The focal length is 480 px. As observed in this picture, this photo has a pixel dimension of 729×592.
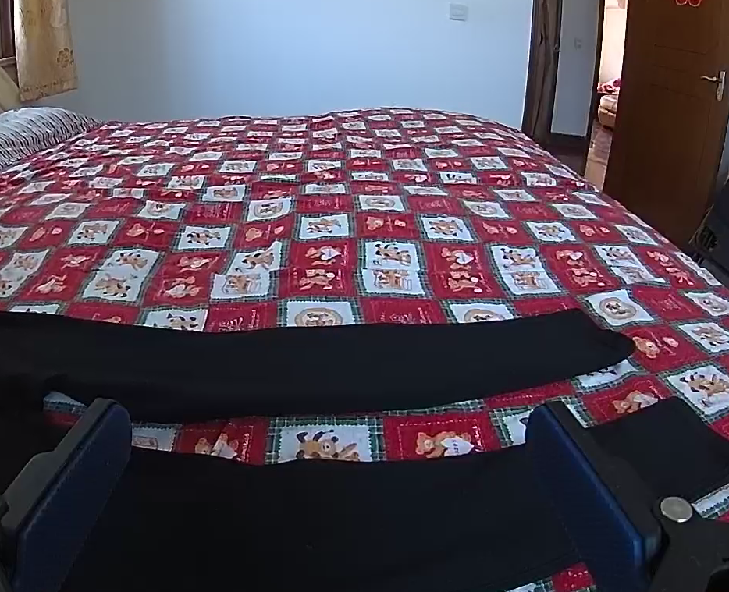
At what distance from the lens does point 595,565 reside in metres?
0.078

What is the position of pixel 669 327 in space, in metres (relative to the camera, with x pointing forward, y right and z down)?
(0.521, 0.388, 0.046)

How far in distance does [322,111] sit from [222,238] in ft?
6.211

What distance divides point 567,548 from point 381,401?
21.1 cm

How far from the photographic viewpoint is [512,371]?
46.5 cm

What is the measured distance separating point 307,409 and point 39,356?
28.8 cm

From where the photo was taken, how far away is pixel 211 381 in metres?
0.427

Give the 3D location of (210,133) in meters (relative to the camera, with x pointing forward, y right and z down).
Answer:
(1.360, -0.469, -0.496)

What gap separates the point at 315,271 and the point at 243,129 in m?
0.953

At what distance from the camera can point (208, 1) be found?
2.030 metres

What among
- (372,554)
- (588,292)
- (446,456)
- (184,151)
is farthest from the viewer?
(184,151)

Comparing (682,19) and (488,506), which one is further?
(682,19)

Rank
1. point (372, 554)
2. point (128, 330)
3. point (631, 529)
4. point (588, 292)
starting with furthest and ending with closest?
point (588, 292), point (128, 330), point (372, 554), point (631, 529)

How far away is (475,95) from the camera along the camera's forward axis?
8.006 feet

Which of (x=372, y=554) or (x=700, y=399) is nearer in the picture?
(x=372, y=554)

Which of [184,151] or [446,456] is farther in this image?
[184,151]

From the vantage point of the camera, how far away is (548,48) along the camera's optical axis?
3.668m

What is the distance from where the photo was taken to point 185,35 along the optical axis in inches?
82.76

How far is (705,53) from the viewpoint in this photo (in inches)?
71.12

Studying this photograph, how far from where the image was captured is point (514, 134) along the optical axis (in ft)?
4.887

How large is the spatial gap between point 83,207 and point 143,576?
728mm

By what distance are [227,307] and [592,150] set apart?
4643 millimetres

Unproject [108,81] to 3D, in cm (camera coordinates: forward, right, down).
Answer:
(214.7, -137.5, -115.6)
